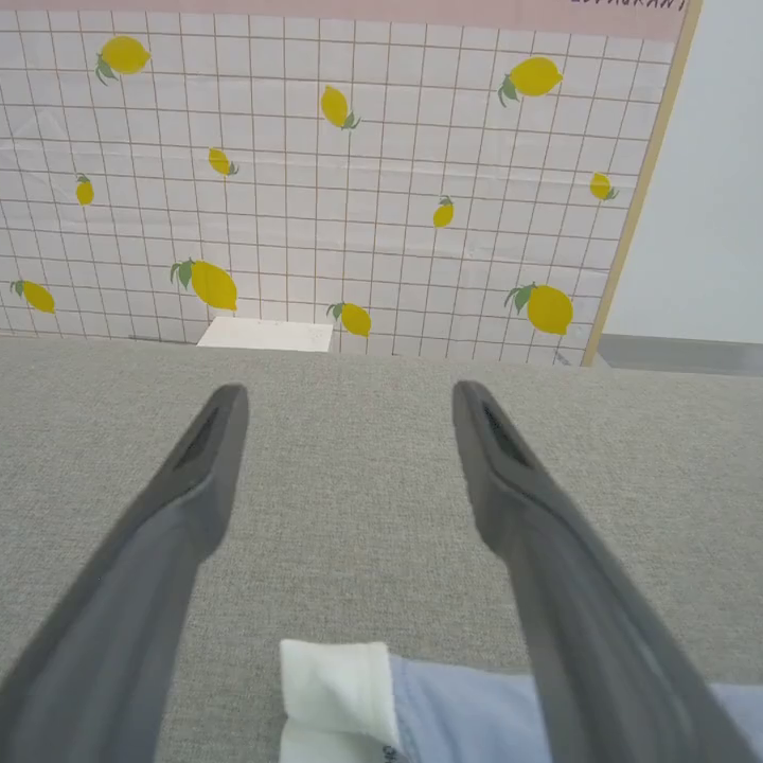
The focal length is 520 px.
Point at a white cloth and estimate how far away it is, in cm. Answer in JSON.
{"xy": [334, 674], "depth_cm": 18.3}
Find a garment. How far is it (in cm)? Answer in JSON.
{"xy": [380, 708], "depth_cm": 17.4}
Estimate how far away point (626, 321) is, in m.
1.016
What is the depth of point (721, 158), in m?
0.855
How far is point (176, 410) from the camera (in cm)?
33.0
